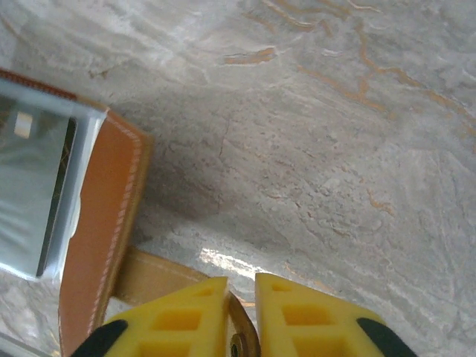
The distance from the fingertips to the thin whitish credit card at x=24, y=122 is 5.1 inches.
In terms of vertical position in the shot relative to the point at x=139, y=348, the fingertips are further up.
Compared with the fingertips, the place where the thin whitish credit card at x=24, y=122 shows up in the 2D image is higher.
